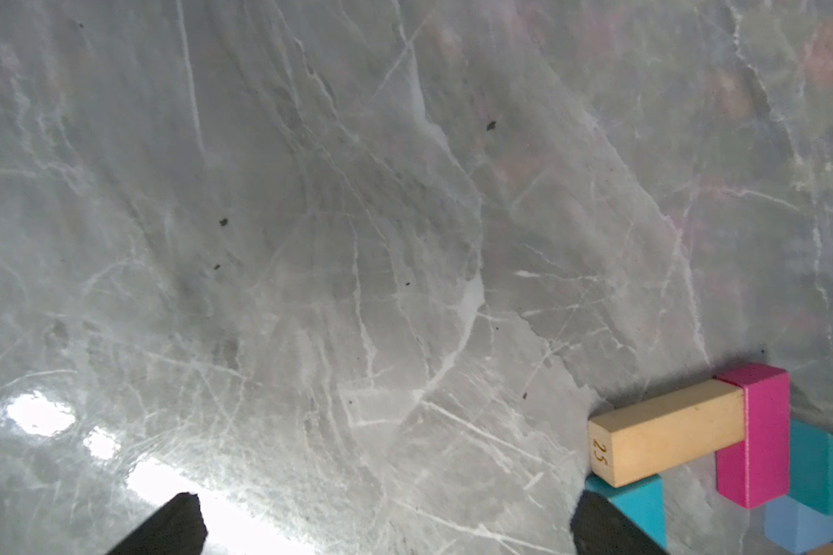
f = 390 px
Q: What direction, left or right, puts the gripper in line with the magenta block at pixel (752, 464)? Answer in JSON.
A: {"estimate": "right"}
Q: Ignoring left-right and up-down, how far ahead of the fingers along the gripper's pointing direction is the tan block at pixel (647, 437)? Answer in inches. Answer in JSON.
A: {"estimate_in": 2.5}
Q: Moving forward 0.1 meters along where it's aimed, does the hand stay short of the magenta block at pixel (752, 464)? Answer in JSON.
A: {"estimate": false}
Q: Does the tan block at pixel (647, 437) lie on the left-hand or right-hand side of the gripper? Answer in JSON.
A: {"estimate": "right"}
